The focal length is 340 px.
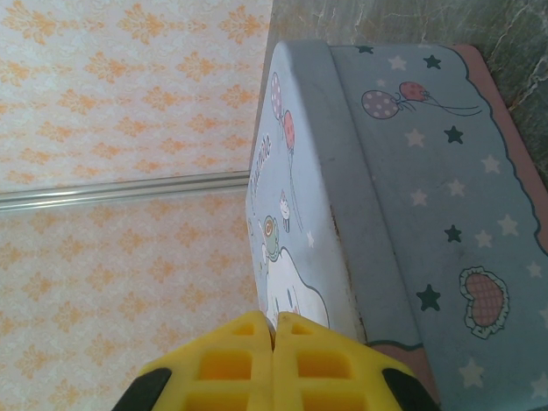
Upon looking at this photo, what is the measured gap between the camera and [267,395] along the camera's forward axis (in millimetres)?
57

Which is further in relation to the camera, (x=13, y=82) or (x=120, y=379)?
(x=120, y=379)

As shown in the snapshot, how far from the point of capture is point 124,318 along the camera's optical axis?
702 millimetres

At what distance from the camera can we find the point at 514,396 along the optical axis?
3.57 inches

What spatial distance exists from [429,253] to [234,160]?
0.703 metres

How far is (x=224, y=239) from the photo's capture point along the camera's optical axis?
792 mm

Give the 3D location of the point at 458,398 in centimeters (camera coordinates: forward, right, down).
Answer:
(8.8, 4.8, 5.0)

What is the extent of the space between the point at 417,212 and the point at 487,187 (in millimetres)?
26

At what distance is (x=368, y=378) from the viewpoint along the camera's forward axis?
61 mm

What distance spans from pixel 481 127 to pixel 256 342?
0.100 meters

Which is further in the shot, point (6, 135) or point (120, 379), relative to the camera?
point (120, 379)

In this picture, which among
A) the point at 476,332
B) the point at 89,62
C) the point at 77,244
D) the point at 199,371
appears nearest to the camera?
the point at 199,371

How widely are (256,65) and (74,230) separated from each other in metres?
0.546

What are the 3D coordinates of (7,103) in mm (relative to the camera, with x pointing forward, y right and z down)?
(506, -396, -151)

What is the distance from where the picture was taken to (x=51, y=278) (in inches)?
28.02

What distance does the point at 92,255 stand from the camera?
73.9 centimetres

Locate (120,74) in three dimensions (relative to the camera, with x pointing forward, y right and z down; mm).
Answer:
(492, -222, -189)

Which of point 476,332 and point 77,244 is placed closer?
point 476,332

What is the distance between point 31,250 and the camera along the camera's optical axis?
726 mm

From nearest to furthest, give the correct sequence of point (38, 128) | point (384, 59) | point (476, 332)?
point (476, 332) → point (384, 59) → point (38, 128)

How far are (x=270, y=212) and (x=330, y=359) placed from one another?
0.302ft

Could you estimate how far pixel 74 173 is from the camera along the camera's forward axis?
2.354 feet

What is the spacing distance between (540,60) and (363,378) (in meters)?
0.110
